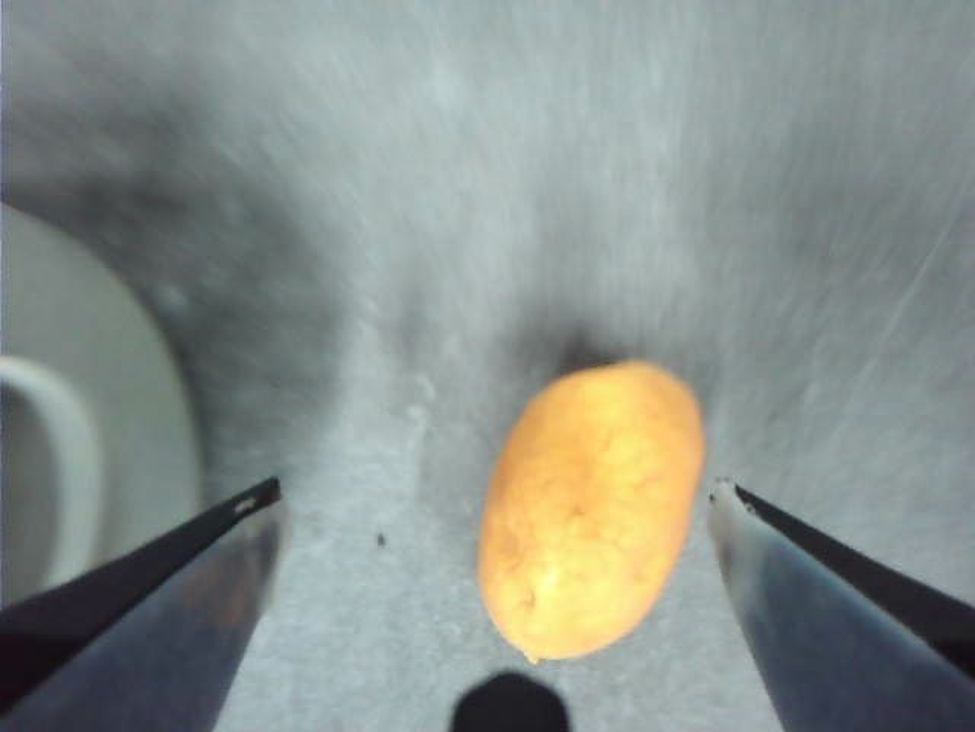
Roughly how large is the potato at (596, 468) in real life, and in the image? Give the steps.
Physical span ~ 8.6 cm
Edge pixels: (554, 659), (621, 361)
Span in pixels = sqrt((621 - 554)**2 + (659 - 361)**2) = 305 px
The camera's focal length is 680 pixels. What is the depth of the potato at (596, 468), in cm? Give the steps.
Distance = focal length * physical span / span in pixels = 680 * 8.6 / 305 = 19.2 cm
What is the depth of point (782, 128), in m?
0.26
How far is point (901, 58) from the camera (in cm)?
26.0
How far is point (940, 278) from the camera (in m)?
0.24
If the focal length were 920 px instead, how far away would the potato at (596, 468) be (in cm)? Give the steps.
Distance = focal length * physical span / span in pixels = 920 * 8.6 / 305 = 25.9 cm
